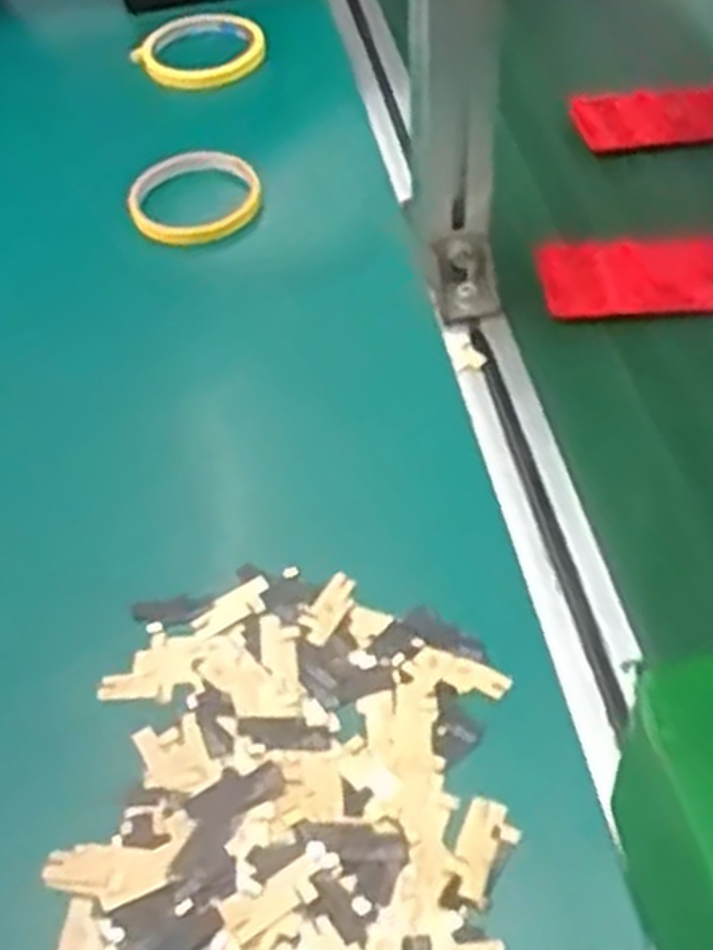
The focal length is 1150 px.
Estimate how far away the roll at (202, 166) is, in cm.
76.2
